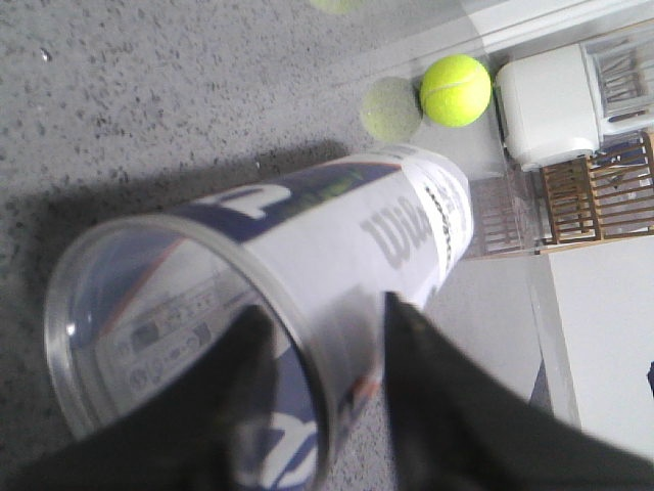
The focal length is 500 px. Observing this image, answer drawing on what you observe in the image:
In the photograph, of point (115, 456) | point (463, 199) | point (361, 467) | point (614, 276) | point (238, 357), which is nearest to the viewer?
point (115, 456)

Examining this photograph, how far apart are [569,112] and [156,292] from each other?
94.0 centimetres

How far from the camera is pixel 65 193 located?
13.7 centimetres

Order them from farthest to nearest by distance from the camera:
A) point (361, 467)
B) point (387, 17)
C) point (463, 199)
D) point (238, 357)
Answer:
point (387, 17) → point (361, 467) → point (463, 199) → point (238, 357)

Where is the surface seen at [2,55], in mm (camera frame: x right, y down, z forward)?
(-83, -43, 129)

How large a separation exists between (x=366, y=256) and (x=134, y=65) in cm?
10.3

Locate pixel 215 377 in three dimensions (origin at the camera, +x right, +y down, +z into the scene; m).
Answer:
(-0.018, 0.025, 0.082)

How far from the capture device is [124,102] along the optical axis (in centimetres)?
16.1

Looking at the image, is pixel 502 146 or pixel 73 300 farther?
pixel 502 146

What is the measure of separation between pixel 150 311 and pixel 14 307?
41 mm

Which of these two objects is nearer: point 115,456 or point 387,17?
point 115,456

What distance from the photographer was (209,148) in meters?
0.194

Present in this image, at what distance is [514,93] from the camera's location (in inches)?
37.76

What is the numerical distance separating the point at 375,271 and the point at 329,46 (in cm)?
22.1

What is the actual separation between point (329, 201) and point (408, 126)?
319 mm

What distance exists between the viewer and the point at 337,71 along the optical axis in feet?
1.043

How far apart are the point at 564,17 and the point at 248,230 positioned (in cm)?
102.2

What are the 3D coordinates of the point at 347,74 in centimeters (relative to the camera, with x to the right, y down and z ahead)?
(1.3, -9.8, 33.3)

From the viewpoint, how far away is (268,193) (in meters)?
0.125

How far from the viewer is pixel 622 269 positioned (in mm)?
1341

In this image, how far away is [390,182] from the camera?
168 millimetres

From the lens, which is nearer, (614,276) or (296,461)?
(296,461)

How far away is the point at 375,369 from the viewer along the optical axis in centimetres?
12.0
